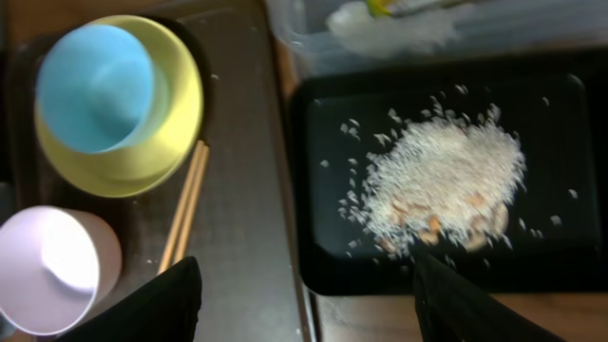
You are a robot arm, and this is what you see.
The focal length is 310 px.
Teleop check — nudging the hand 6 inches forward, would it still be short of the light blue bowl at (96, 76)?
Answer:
yes
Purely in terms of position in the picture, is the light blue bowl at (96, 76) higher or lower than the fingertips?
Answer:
higher
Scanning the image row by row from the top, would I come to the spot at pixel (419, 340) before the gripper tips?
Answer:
no
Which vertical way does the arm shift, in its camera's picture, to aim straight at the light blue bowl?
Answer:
up
